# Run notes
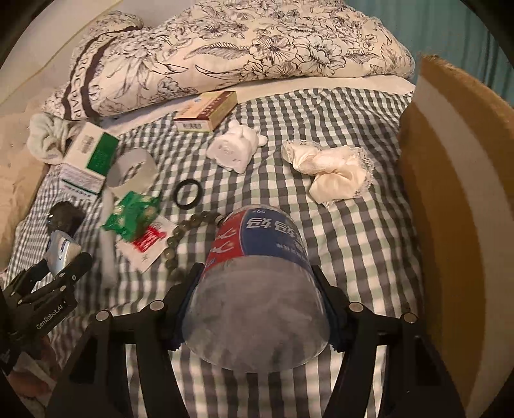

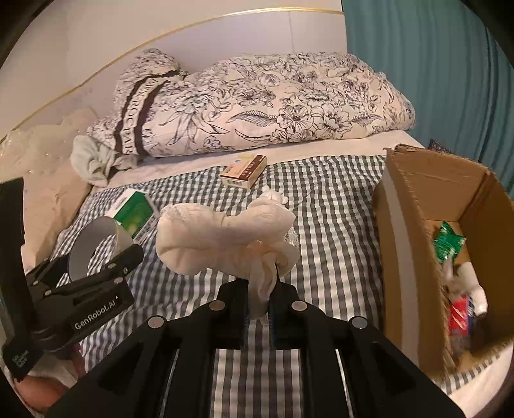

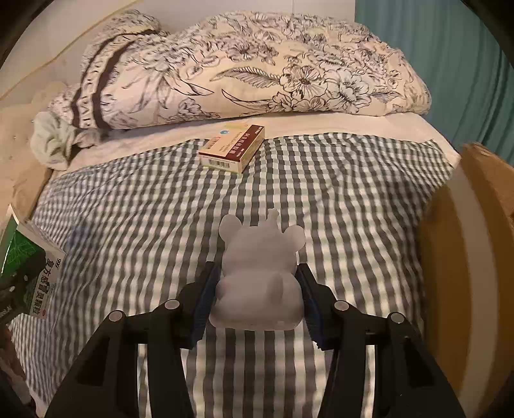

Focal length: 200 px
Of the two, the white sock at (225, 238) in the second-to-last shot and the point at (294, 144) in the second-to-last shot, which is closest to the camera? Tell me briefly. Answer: the white sock at (225, 238) in the second-to-last shot
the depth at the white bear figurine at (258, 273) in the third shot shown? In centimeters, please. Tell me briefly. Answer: Roughly 9.0 cm from the viewpoint.
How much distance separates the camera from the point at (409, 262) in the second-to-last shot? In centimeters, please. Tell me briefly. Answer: The depth is 14.5 cm.
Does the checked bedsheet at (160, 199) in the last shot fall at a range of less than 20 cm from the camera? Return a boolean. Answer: False
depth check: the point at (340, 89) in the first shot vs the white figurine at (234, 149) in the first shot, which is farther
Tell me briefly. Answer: The point at (340, 89) in the first shot, it's more distant.
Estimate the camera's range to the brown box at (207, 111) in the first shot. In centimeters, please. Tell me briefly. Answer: Around 27.2 cm.
